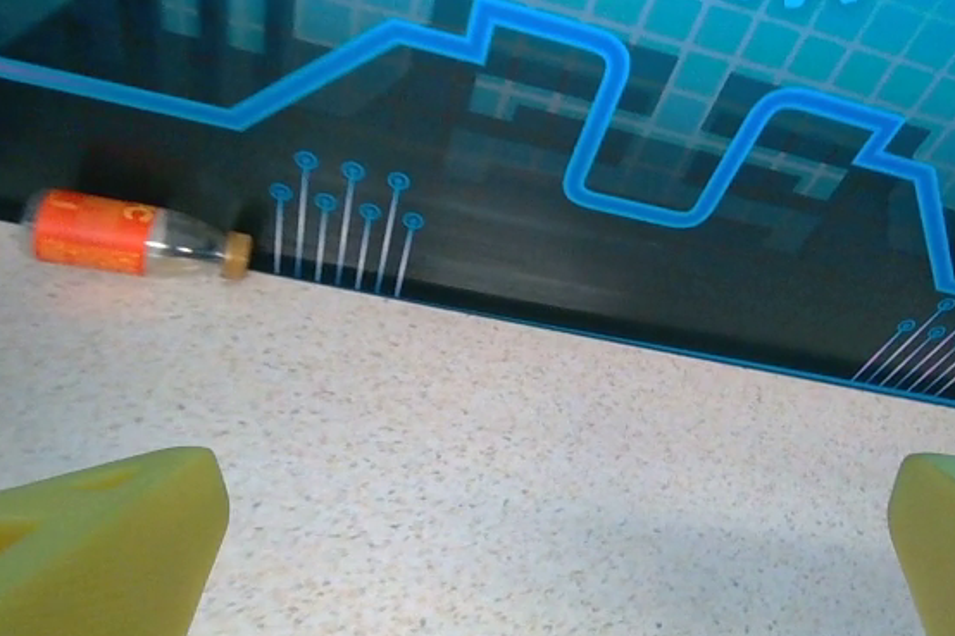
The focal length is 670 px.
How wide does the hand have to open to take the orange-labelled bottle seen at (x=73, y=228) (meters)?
roughly 0.056 meters
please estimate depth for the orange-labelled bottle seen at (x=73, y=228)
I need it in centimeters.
roughly 50.5 centimeters
